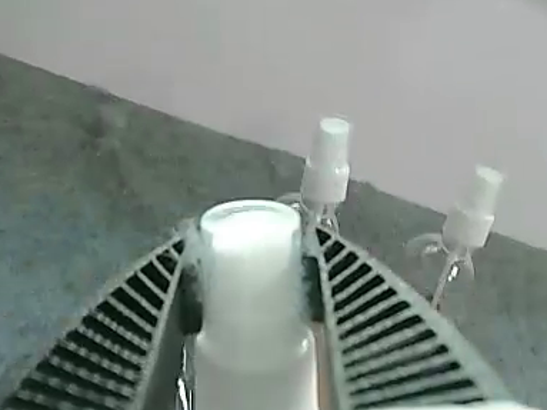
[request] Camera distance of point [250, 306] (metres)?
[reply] 0.126
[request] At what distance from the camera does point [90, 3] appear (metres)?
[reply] 0.454
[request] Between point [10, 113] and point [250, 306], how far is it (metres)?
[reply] 0.364
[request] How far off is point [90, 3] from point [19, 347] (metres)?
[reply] 0.259
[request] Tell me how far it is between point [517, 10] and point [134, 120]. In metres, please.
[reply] 0.298
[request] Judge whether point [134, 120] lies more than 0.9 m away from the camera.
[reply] No.
